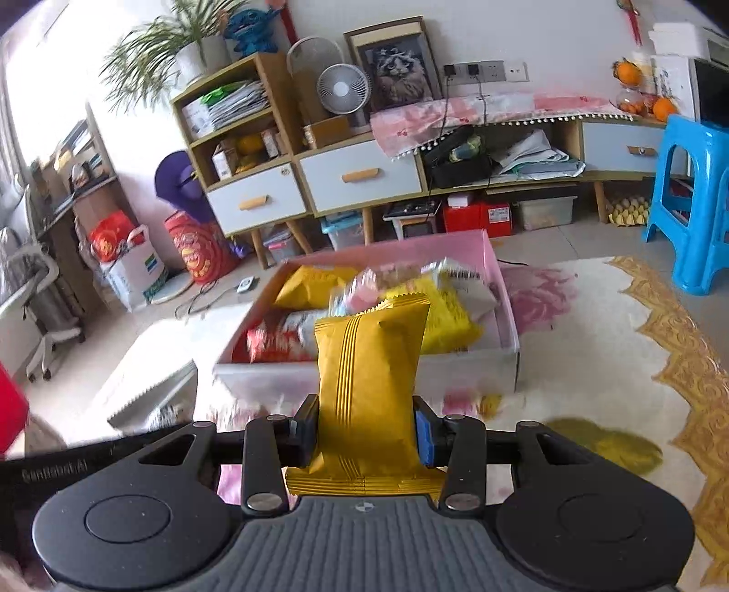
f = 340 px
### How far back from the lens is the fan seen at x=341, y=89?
about 0.931 m

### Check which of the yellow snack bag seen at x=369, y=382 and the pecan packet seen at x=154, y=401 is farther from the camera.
the pecan packet

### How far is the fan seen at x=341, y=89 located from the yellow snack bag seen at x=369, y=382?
about 1.137 m

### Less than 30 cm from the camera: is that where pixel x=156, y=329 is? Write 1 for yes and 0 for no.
0

